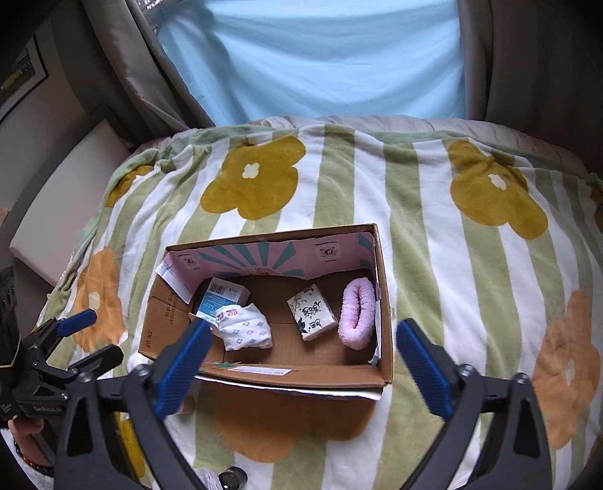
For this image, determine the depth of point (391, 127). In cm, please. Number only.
54.5

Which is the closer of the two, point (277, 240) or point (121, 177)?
point (277, 240)

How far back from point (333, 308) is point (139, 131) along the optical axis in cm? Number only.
44.3

